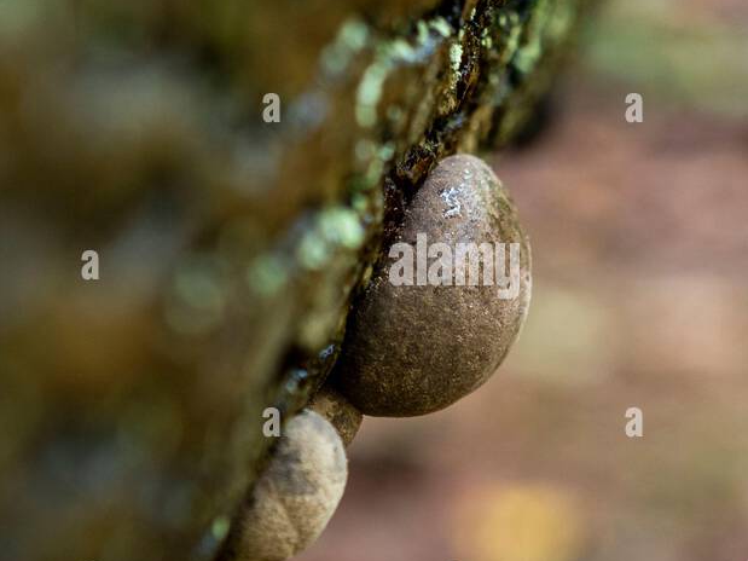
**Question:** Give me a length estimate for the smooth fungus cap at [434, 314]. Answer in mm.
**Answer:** approximately 34 mm

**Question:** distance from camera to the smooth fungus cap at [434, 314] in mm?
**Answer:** approximately 276 mm

